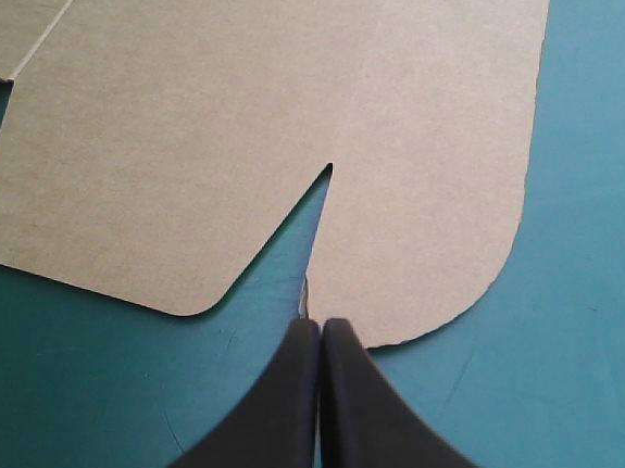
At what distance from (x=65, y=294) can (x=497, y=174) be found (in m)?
0.215

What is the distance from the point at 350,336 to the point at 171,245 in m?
0.159

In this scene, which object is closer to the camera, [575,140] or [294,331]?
[294,331]

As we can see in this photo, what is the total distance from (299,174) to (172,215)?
6.5 cm

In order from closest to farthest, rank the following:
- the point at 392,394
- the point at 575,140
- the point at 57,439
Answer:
the point at 392,394 < the point at 57,439 < the point at 575,140

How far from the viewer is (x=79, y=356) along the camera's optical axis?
22.6cm

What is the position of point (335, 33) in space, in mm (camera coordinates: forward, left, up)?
(312, -13, 118)

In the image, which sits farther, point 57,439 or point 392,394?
point 57,439

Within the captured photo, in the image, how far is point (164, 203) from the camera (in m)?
0.258

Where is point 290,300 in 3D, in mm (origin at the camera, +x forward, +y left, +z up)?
(243, 10, -30)

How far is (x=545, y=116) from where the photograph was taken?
0.987 feet

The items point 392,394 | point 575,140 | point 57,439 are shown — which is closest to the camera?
point 392,394

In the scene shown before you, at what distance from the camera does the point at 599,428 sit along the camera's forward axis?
230 millimetres

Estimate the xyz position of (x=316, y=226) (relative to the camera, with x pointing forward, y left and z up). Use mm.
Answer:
(259, -2, 4)

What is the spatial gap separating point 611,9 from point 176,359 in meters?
0.338

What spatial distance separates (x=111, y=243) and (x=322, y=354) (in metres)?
0.175

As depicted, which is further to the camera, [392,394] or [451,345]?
[451,345]

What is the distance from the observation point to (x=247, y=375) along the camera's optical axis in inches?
8.96

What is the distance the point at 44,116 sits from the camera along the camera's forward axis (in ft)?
0.901

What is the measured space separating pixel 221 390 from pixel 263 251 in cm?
6.4

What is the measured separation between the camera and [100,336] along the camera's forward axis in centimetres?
23.1

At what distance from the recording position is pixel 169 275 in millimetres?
243

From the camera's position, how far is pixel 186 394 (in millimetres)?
224
